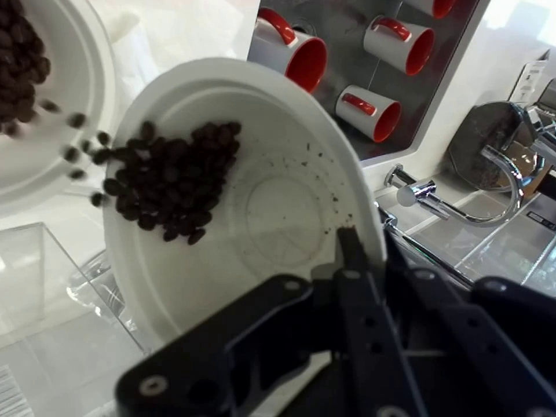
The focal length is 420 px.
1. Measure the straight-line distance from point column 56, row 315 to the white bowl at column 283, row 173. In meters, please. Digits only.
0.329
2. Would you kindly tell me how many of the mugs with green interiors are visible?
None of the mugs have green interiors; the insides that can be seen are red.
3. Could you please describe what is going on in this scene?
A black gripper is holding a tilted white bowl, and dark coffee beans are tumbling between it and another white container at the left. Nearby there are white mugs with red interiors, clear plastic containers and shiny chrome fittings on a machine.
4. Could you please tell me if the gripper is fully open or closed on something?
Closed on the bowl's rim
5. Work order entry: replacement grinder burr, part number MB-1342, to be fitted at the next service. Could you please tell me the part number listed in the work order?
MB-1342
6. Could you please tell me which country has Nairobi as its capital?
Kenya
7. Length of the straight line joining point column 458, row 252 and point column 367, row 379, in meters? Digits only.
0.967
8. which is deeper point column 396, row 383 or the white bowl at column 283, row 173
white bowl at column 283, row 173
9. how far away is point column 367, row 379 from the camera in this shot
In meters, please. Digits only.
0.077
